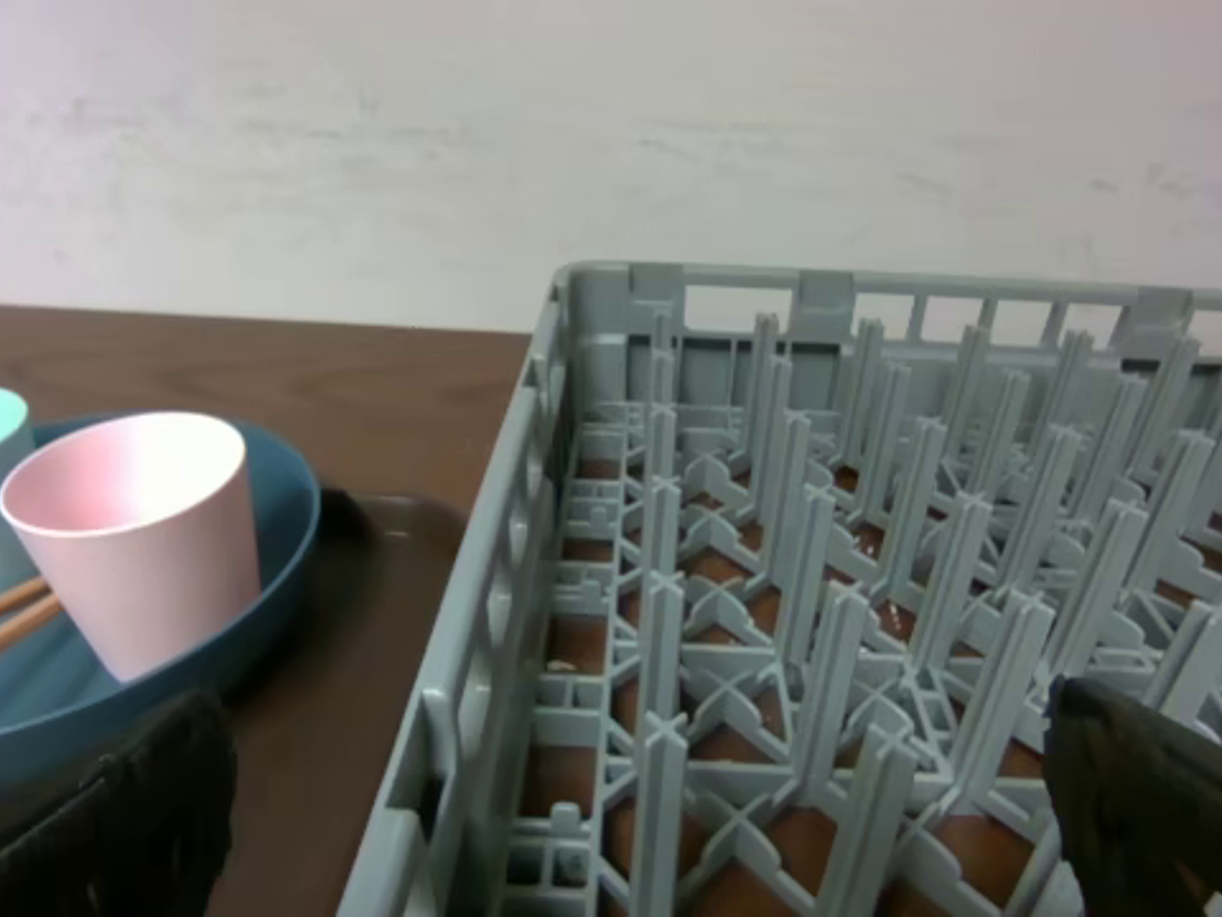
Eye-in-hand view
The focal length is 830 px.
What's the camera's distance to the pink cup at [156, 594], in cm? 27.2
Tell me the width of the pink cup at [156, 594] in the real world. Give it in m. 0.072
